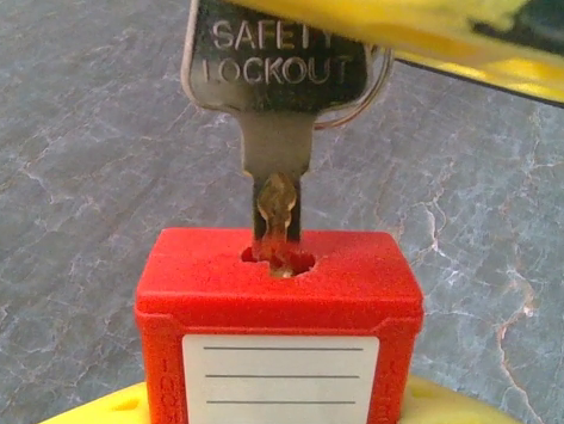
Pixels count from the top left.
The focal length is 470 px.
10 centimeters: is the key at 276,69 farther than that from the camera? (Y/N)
N

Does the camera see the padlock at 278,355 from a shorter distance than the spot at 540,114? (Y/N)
Y

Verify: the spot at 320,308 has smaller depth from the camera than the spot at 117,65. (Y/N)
Y

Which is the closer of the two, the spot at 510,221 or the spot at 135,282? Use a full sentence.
Measured from the camera, the closer of the spot at 510,221 and the spot at 135,282 is the spot at 135,282.

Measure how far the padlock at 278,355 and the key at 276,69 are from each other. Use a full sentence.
In the real scene, the padlock at 278,355 and the key at 276,69 are separated by 3.7 centimeters, point to point.

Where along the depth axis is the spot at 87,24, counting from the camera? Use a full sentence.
The camera depth at the spot at 87,24 is 45.5 centimeters.

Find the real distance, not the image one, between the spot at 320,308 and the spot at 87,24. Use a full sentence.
The spot at 320,308 and the spot at 87,24 sit about 48.1 centimeters from each other.

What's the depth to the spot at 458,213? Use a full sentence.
The camera's distance to the spot at 458,213 comes out to 33.0 centimeters.

